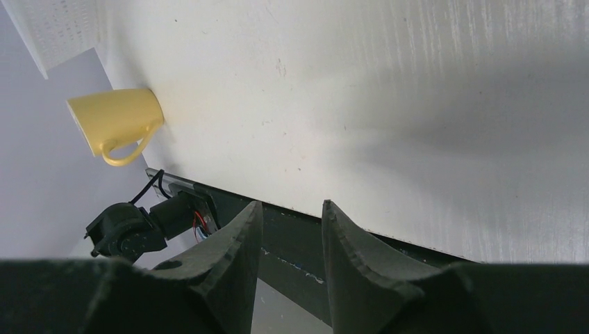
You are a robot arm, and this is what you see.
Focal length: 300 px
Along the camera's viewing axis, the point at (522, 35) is 99 mm out.
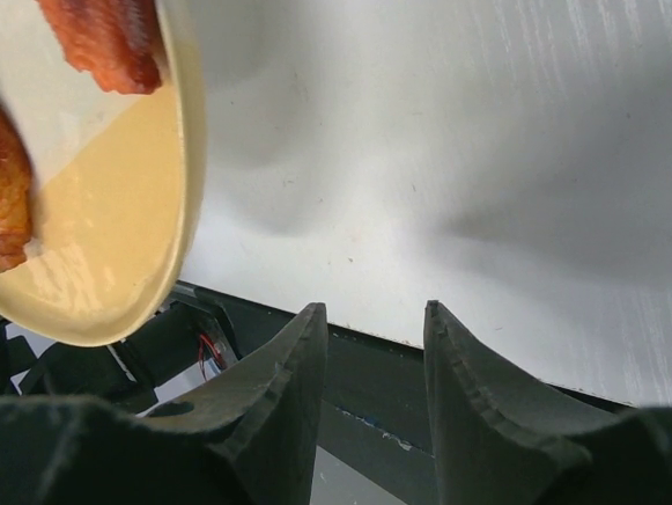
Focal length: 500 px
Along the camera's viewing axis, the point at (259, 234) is 291 mm out.
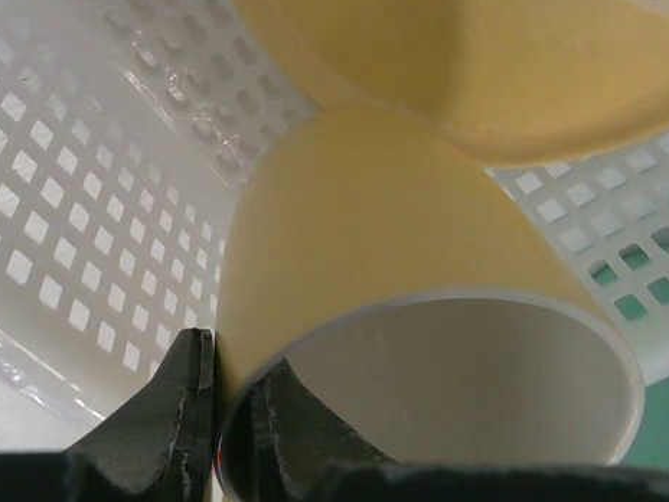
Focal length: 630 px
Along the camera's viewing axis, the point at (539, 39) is 197 mm out.
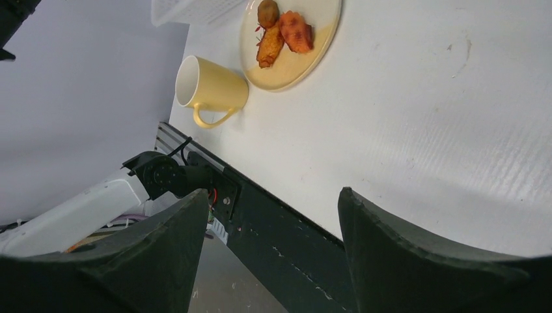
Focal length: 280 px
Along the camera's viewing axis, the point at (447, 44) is 268 mm out.
